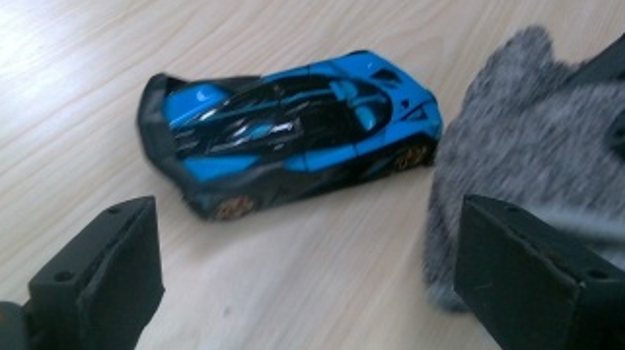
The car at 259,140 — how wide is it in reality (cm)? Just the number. 6.0
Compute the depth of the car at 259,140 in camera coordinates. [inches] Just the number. 7.1
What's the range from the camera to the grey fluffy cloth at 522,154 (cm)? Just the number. 14.9
